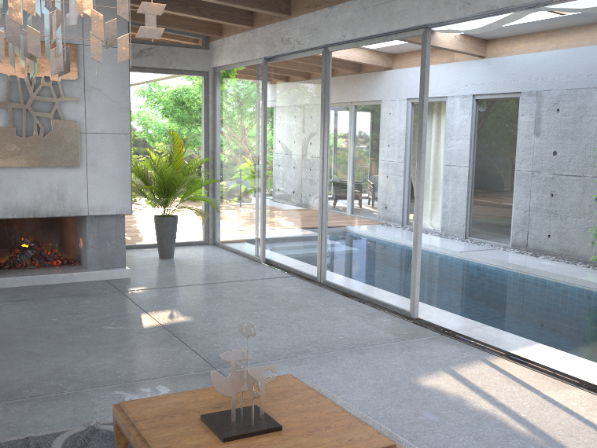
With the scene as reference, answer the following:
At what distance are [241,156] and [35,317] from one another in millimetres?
4257

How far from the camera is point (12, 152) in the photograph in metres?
7.64

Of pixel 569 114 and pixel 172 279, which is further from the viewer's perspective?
pixel 569 114

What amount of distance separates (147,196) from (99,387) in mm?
5414

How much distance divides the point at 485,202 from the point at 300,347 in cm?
689

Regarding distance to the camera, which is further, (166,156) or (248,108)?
(166,156)

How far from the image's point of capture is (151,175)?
10607 mm

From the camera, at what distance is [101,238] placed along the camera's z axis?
836 cm

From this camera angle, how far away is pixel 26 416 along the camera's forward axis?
14.0 feet

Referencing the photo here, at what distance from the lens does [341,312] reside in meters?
6.93

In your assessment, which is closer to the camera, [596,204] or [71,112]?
[71,112]

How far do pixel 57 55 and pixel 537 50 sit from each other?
9506 millimetres

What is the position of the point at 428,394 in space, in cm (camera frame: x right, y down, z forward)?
(89, 117, 472)

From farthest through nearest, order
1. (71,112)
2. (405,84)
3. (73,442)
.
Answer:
(71,112)
(405,84)
(73,442)

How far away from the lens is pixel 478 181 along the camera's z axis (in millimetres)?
11866

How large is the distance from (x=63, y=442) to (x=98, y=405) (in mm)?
567

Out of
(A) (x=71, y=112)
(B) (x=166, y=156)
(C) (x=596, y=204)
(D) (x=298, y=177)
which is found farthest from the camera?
(B) (x=166, y=156)

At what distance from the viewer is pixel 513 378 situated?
16.6 feet

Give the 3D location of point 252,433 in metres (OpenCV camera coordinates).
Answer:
(-0.21, 0.97, 3.19)

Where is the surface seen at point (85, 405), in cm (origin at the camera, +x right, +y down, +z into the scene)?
(-136, 116, 446)

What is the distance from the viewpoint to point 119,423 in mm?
3489

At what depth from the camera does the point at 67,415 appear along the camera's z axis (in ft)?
14.1

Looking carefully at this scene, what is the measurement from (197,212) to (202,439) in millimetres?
6620
